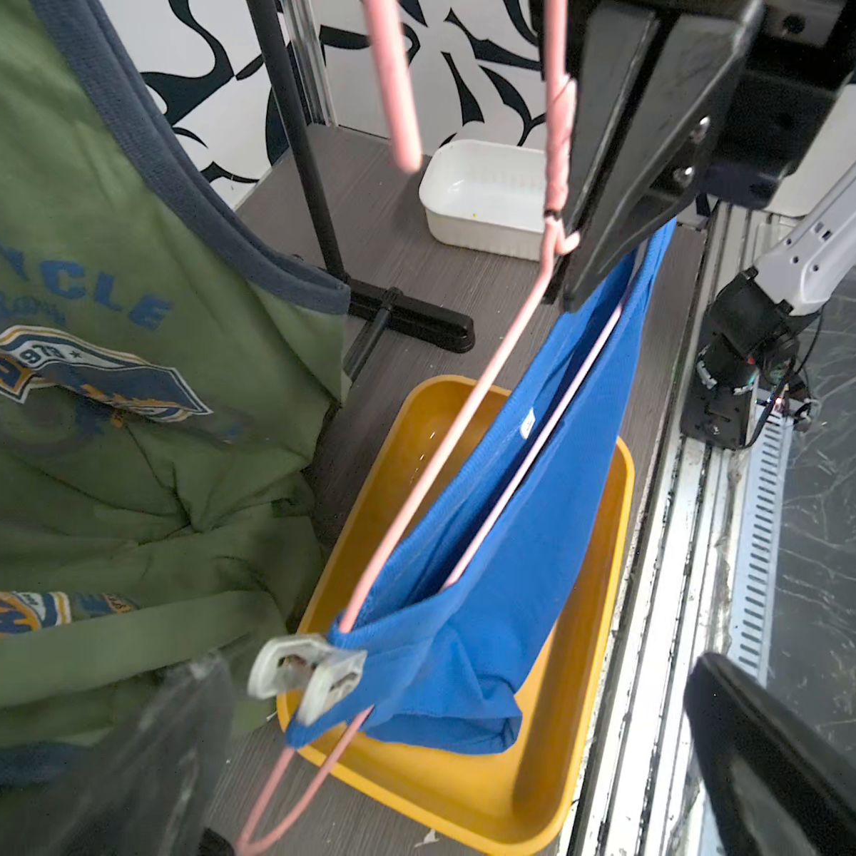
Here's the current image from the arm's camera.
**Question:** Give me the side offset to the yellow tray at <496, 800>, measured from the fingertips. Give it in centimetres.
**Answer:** Right 3.9 cm.

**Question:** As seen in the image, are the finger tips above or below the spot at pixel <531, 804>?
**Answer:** Above.

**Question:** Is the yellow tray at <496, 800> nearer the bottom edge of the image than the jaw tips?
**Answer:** Yes.

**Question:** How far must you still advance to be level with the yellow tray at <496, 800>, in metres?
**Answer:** 0.163 m.

